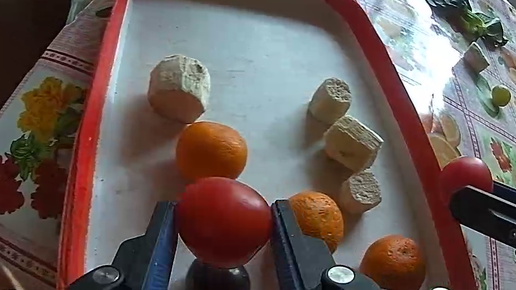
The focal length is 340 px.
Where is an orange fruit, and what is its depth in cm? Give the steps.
Location: (209, 149)
Edge pixels: (175, 153), (246, 147)
Apparent size = √((246 - 175)² + (153 - 147)²) = 71 px
Physical size ≈ 3.4 cm
Distance = focal length · physical size / apparent size = 340 · 3.4 / 71 = 16.3 cm
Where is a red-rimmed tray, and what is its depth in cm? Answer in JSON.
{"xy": [268, 33], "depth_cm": 27.0}
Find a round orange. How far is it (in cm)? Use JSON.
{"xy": [317, 214], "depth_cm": 14.7}
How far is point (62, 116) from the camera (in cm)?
18.4
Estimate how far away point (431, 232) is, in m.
0.18
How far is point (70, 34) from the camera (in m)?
0.22
